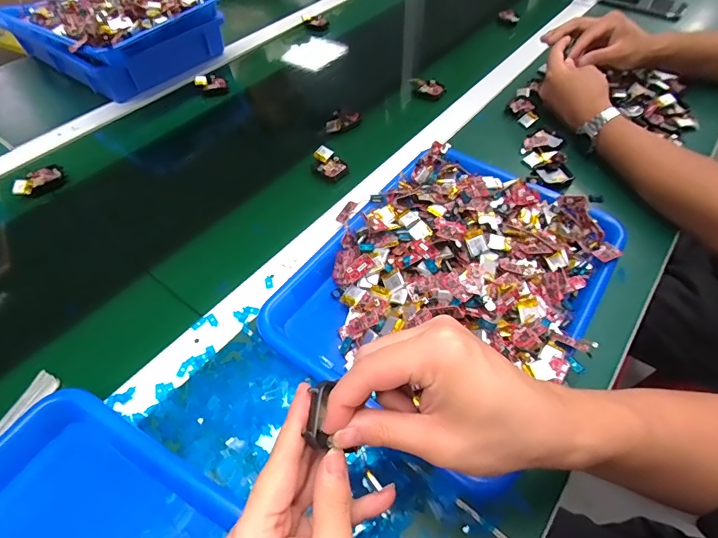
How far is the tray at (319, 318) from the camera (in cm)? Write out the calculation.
Endpoints: (624, 230), (443, 476)
Actual size: about 30.1 cm
Apparent size = sqrt((624 - 443)^2 + (476 - 230)^2) = 305 px
Focal length: about 410 px
Depth = focal length * actual size / apparent size = 410 * 30.1 / 305 = 40.5 cm
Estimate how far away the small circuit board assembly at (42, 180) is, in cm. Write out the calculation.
Endpoints: (12, 193), (64, 172)
Actual size: about 7.4 cm
Apparent size = sqrt((64 - 12)^2 + (193 - 172)^2) = 56 px
Depth = focal length * actual size / apparent size = 410 * 7.4 / 56 = 54.2 cm
